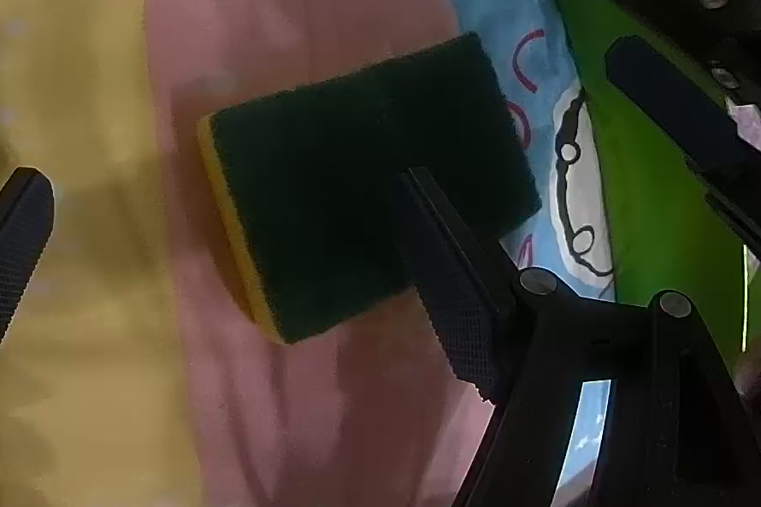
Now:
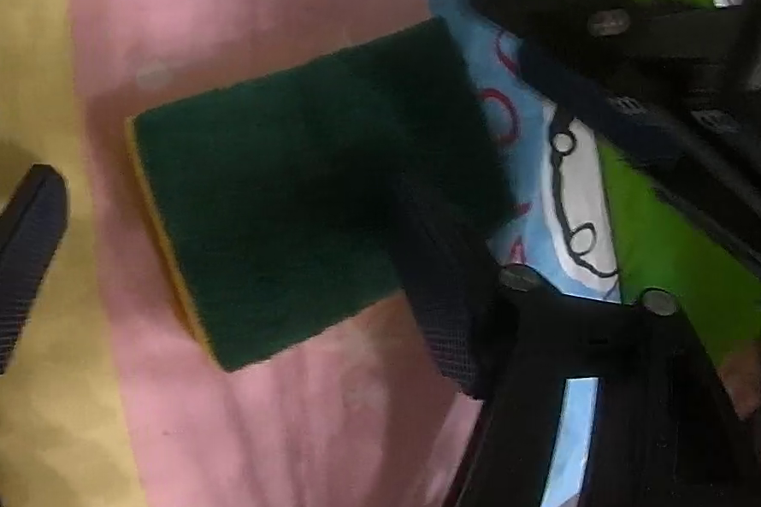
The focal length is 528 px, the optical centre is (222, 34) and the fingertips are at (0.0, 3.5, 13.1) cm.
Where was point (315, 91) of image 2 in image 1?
[366, 96]
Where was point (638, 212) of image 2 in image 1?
[632, 216]
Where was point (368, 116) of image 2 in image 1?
[410, 121]
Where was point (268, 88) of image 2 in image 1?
[325, 93]
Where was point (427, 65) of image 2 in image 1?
[462, 76]
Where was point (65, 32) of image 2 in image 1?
[140, 39]
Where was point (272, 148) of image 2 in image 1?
[328, 146]
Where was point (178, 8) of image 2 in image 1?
[242, 20]
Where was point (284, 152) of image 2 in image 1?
[338, 150]
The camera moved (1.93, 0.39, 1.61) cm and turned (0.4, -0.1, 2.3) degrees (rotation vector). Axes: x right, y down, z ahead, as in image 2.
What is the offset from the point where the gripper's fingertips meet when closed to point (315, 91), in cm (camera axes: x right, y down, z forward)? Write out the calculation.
In image 1: (366, 96)
Lens distortion: too large to triangulate
Depth: about 12.1 cm
Right of the camera = (x - centre x) * depth / focal length = (315 - 222) * 12.1 / 528 = 2.1 cm
Down from the camera = (y - centre y) * depth / focal length = (91 - 34) * 12.1 / 528 = 1.3 cm
Offset = (right, down, depth) - fingertips = (2.1, 1.3, 12.1) - (0.0, 3.5, 13.1) = (2.1, -2.2, -1.0) cm
Would closing now pinch that exact spot? no
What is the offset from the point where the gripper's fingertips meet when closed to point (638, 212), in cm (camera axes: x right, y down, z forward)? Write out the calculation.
In image 1: (632, 216)
Lens distortion: too large to triangulate
Depth: about 15.5 cm
Right of the camera: about 16.8 cm
Down from the camera: about 7.2 cm
Offset = (right, down, depth) - fingertips = (16.8, 7.2, 15.5) - (0.0, 3.5, 13.1) = (16.8, 3.7, 2.4) cm
Would closing now pinch that exact spot? no
